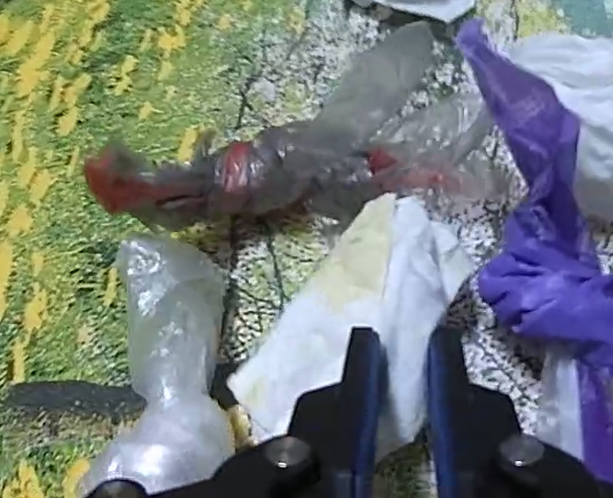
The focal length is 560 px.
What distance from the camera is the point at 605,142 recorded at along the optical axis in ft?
0.397

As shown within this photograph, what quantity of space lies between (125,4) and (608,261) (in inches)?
9.98

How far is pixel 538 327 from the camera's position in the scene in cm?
11.1

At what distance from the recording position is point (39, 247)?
0.200m

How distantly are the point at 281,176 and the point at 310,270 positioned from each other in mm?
29

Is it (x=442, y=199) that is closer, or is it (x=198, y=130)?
(x=442, y=199)

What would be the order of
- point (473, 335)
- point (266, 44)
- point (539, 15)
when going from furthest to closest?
point (266, 44)
point (539, 15)
point (473, 335)

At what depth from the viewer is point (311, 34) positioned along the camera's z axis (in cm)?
21.1

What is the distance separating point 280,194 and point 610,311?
95 millimetres

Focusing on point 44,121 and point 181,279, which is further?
point 44,121

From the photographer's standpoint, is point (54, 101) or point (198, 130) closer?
point (198, 130)

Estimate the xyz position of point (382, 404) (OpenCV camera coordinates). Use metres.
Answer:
(0.015, 0.033, 0.116)

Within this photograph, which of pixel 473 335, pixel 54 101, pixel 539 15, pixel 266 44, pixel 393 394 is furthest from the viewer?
pixel 54 101

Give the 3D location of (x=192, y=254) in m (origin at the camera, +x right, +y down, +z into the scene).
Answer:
(-0.032, 0.002, 0.154)

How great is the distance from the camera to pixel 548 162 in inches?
4.40

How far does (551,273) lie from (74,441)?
14.9cm

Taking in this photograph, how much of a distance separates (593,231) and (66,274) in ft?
0.579

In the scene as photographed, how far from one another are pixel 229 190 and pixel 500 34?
0.381 ft

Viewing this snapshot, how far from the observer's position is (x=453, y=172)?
0.531 ft

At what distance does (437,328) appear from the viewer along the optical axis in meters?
0.121

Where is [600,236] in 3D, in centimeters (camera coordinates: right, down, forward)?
(8.3, -0.2, 14.3)

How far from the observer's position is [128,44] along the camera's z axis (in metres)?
0.242

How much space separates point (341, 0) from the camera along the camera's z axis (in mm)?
216
